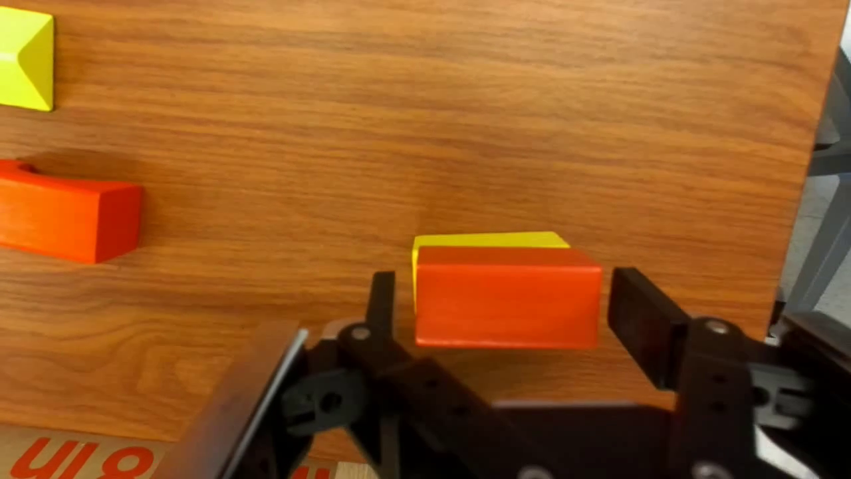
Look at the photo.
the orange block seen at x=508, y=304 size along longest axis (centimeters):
5.5
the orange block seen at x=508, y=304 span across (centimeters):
3.3
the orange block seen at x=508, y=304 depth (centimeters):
14.6
